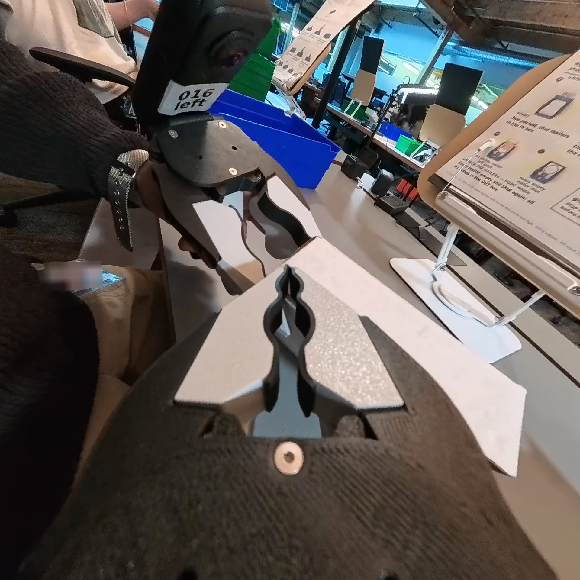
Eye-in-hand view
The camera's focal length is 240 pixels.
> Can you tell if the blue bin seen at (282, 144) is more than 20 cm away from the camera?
Yes.
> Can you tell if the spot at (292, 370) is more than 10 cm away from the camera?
Yes.
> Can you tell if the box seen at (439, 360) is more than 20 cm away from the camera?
No.
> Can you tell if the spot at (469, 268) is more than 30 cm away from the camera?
Yes.
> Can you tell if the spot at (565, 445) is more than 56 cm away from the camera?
No.
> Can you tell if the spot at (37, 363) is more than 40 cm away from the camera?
No.
